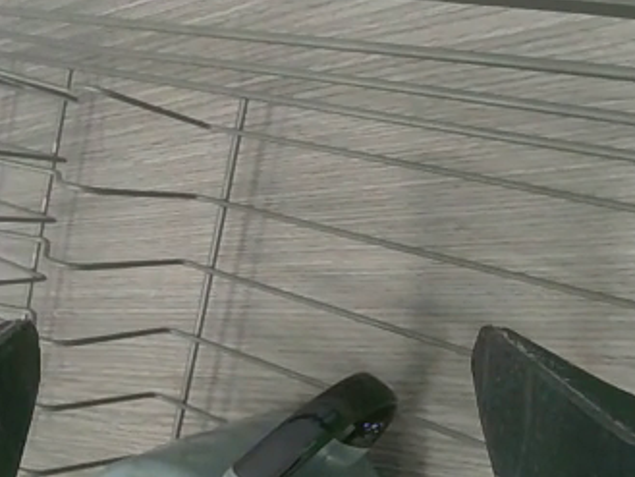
Q1. closer to camera: the spot at pixel (76, 130) or the spot at pixel (481, 143)? Answer in JSON.
A1. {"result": "spot at pixel (481, 143)"}

Q2. Is the gap between the camera and the dish rack at pixel (417, 196) smaller than 800 mm? Answer in JSON.
A2. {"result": true}

Q3. How far does the camera sit from the spot at pixel (510, 257)? (Unit: millimeters) Answer in JSON.
A3. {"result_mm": 283}

